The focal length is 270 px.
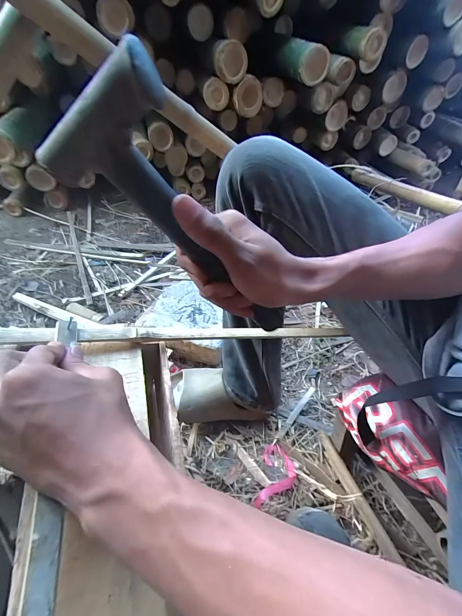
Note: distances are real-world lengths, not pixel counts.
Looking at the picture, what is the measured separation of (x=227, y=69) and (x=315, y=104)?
0.402m

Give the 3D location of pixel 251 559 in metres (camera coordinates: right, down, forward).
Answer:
(0.010, 0.120, 0.130)

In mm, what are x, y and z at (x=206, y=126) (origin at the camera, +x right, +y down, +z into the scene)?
(-54, -396, 596)

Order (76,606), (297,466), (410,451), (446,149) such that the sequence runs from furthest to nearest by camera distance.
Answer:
(446,149)
(297,466)
(410,451)
(76,606)

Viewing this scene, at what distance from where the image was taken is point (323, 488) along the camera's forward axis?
519mm

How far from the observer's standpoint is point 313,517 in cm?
44.2

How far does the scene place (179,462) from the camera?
0.250 meters

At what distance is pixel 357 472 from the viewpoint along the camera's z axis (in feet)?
1.906

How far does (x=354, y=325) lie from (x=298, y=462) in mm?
340

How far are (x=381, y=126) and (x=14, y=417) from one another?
1599 millimetres

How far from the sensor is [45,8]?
0.430 meters

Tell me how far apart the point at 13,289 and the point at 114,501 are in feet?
2.817

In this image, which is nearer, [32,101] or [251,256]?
[251,256]

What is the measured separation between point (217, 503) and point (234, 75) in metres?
1.127

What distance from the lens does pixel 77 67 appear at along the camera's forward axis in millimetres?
907

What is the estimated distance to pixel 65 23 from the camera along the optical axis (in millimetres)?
442

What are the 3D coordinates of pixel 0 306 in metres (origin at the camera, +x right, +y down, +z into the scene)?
(-0.629, -0.004, 0.745)

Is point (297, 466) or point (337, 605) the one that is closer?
point (337, 605)

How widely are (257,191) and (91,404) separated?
0.284m

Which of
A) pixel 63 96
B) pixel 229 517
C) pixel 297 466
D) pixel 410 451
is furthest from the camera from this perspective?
pixel 63 96

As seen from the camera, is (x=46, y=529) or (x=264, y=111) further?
(x=264, y=111)

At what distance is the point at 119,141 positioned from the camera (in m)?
0.154

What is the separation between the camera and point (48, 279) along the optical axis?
82.9cm
